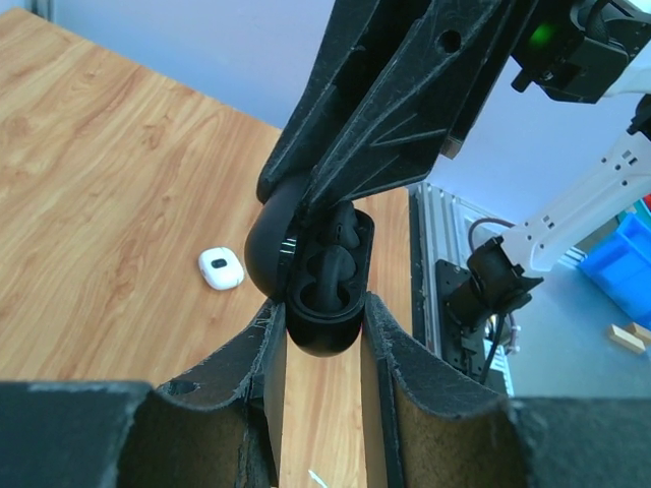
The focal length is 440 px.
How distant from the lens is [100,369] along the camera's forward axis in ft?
1.333

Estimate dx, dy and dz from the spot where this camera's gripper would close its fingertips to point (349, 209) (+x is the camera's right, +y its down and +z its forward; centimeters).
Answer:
(0.8, -3.1, 0.5)

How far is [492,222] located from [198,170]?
0.584 meters

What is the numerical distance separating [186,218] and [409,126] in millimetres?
452

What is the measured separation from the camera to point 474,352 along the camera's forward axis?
2.042 ft

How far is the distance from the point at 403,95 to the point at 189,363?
38.1 centimetres

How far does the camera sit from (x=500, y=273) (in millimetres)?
564

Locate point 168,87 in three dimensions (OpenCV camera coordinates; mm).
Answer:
(-256, -254, 717)

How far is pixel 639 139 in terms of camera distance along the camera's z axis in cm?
44.4

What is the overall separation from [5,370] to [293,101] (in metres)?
0.592

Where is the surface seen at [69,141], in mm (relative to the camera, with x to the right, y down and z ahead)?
(-325, -130, 560)

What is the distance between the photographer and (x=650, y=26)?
0.253 m

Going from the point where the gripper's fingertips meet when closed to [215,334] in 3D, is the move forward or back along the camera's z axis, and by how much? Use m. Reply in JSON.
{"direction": "forward", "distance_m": 0.330}

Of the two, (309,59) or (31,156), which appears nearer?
(31,156)

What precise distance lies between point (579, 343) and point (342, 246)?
0.783 metres

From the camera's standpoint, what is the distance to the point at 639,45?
259mm

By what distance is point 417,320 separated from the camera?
2.073 feet

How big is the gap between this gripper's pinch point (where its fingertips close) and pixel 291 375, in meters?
0.363

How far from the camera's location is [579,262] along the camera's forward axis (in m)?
0.937

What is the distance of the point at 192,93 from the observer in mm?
737

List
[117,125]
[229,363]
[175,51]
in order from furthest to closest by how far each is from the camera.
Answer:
1. [175,51]
2. [117,125]
3. [229,363]

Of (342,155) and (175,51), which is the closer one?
(342,155)

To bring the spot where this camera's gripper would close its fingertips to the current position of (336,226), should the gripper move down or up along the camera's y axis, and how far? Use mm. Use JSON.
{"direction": "up", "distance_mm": 25}

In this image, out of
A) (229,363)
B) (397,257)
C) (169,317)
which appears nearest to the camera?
(229,363)

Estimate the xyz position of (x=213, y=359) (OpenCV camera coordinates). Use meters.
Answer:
(-0.023, 0.024, 0.090)

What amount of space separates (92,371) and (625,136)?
0.582 meters

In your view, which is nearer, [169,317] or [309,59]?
[169,317]
